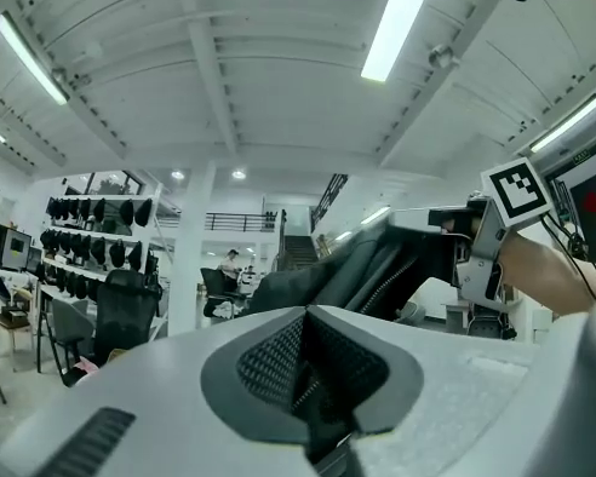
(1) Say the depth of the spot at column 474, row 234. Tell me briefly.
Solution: Depth: 15 cm.
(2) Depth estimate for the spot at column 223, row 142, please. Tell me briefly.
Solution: About 223 cm.
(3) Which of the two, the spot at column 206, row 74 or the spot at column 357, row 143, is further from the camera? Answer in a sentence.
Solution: The spot at column 357, row 143 is farther.
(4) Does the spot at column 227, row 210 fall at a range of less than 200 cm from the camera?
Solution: no
